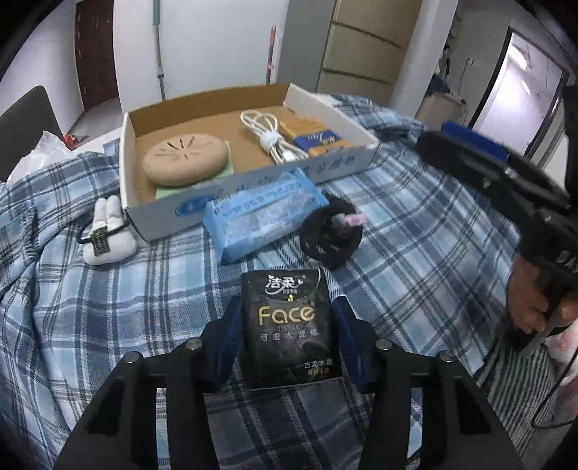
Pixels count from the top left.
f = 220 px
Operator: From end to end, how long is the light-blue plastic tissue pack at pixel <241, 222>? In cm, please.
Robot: approx. 7.8 centimetres
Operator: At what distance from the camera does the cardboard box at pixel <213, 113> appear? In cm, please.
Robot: approx. 25.3 centimetres
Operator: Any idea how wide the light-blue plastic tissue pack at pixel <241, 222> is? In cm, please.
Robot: approx. 3.6 centimetres
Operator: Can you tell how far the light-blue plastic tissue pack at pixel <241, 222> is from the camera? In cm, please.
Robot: approx. 13.2 centimetres
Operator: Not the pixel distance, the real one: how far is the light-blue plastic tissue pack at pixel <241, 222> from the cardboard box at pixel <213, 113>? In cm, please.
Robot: approx. 21.8 centimetres
